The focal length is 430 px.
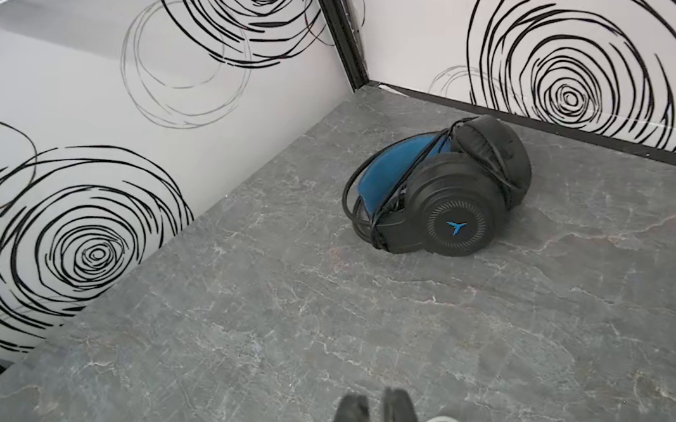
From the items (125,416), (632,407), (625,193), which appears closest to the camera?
(632,407)

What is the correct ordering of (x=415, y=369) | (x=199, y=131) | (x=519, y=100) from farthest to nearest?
1. (x=199, y=131)
2. (x=519, y=100)
3. (x=415, y=369)

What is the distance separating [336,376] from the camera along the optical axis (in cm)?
41.7

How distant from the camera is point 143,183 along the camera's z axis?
709mm

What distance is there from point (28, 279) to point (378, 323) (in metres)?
0.540

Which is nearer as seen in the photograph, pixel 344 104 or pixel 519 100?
pixel 519 100

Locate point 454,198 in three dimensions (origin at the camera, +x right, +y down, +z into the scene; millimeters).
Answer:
(111, -12, 393)

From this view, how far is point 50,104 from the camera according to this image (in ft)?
1.981

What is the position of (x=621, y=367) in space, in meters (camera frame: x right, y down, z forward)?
(0.219, 0.112, 0.322)

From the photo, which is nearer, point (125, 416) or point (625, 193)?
point (625, 193)

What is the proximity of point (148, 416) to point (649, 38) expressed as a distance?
64.0 centimetres

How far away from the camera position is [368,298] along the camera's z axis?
0.462 metres

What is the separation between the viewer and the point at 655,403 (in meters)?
0.298

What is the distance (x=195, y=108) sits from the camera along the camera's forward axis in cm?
71.1

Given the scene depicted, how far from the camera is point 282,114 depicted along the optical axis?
805mm

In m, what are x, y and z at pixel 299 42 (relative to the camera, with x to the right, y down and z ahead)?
(-0.069, -0.296, 0.773)

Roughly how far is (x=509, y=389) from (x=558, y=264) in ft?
0.412

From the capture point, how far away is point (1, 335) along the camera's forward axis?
2.206ft

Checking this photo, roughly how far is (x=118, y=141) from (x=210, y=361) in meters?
0.363

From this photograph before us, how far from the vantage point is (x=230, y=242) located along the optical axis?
2.042ft

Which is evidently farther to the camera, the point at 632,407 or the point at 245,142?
the point at 245,142

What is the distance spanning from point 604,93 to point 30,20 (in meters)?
0.730

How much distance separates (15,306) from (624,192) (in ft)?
2.675
